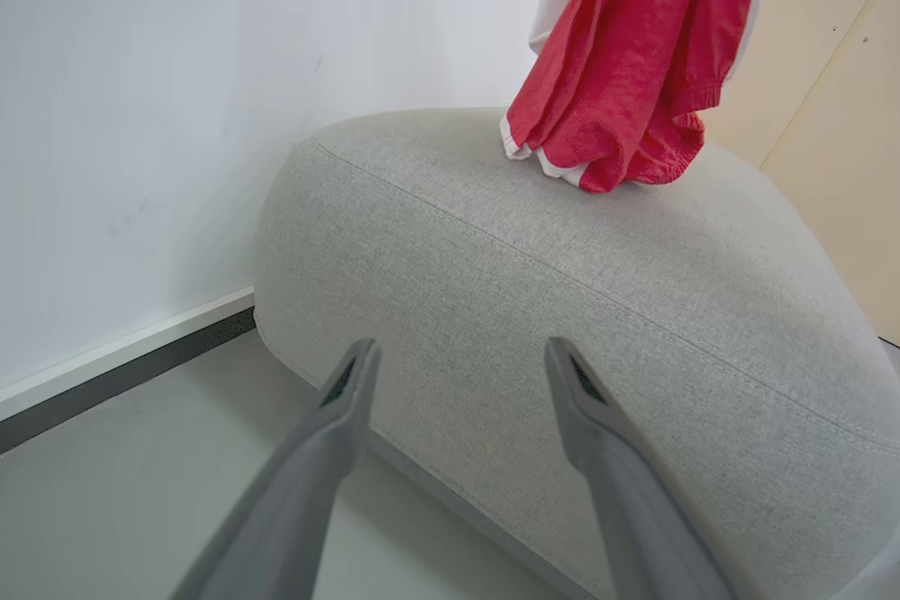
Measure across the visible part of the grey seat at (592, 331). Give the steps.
Real span ≈ 50.4 cm
Endpoints: (321, 131), (883, 546)
Apparent span = √((883 - 321)² + (546 - 131)²) = 699 px
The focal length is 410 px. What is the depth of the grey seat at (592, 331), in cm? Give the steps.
Depth = focal length × real span / apparent span = 410 × 50.4 / 699 = 29.6 cm
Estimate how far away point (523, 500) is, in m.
0.317
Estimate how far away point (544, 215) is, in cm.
30.0
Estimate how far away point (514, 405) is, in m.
0.288
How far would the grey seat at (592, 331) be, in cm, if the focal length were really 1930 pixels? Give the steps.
Depth = focal length × real span / apparent span = 1930 × 50.4 / 699 = 139.2 cm
